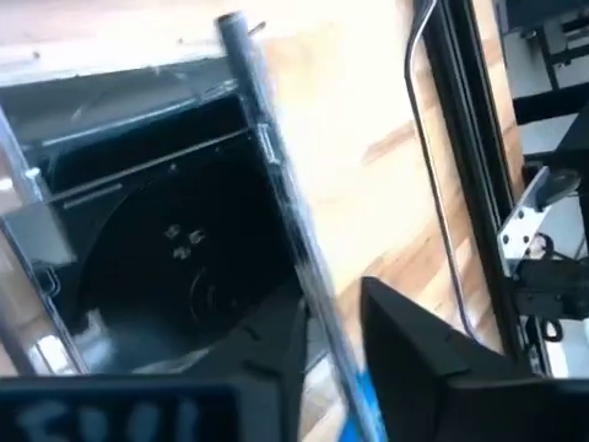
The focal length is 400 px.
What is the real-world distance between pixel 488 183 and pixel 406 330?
399mm

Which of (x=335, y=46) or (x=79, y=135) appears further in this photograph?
(x=335, y=46)

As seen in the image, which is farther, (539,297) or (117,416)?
(539,297)

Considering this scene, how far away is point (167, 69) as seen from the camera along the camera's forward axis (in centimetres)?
22.2

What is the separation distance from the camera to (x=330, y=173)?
1.017 feet

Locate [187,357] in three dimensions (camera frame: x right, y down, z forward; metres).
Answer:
(-0.056, 0.071, 0.206)

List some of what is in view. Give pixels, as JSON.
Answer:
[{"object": "dark case", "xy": [274, 184]}, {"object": "black cases", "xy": [151, 270]}]

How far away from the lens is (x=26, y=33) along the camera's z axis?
175 mm

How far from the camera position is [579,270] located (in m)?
0.366

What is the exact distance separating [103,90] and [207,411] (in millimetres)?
201

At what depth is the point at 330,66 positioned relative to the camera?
1.040ft

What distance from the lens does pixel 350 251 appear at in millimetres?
319

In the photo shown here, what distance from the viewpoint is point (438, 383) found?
63mm

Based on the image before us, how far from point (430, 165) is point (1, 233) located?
0.350m

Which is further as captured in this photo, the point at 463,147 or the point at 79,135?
the point at 463,147

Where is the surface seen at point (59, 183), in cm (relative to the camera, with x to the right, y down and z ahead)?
(-10.4, -1.7, 17.6)

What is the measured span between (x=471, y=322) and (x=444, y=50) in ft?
0.918

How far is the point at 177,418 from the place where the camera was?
0.117 feet
